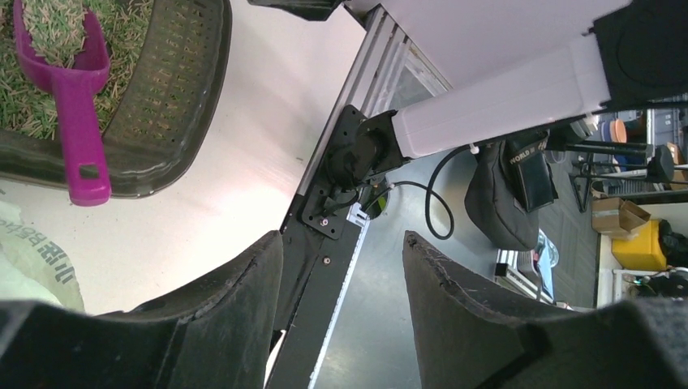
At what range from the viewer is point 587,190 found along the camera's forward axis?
3.63 m

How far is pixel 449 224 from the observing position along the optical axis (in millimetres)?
675

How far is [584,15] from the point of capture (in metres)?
0.52

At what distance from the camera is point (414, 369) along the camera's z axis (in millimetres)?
575

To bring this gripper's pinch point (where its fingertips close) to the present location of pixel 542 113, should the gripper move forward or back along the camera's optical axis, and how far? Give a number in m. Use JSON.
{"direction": "forward", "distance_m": 0.118}

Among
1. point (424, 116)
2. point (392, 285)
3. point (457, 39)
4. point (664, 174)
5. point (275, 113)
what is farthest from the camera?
point (664, 174)

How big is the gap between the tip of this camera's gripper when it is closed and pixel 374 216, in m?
0.40

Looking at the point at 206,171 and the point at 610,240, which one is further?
the point at 610,240

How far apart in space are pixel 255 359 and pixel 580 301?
12.973ft

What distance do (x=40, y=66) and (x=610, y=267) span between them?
477.1 cm

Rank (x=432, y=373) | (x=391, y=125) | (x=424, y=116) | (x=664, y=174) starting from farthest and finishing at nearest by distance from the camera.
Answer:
(x=664, y=174), (x=391, y=125), (x=424, y=116), (x=432, y=373)

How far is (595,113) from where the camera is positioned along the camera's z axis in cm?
24.2

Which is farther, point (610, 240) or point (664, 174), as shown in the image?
point (610, 240)

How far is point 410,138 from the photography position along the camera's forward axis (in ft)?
1.22

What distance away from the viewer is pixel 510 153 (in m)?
0.71

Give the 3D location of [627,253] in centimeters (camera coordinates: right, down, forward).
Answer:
(304.8, 62.0, 373.6)

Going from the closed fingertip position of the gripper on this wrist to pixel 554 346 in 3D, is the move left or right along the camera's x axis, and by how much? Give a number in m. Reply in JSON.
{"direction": "right", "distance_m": 0.029}

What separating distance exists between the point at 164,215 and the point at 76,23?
19.3cm

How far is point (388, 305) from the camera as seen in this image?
0.55m

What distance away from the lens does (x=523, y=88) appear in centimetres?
27.3

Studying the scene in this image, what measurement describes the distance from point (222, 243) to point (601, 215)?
4.40 meters

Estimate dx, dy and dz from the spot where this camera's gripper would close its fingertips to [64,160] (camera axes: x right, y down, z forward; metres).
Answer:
(-0.188, -0.042, 0.083)

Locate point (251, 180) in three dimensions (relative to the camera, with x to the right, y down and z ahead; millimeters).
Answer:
(-117, -19, 431)

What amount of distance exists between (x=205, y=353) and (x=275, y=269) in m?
0.06

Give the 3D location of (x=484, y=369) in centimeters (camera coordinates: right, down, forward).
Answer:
(2.5, 3.1, 6.2)

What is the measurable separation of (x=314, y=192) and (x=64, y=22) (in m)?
0.31

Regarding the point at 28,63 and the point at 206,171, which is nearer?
the point at 28,63
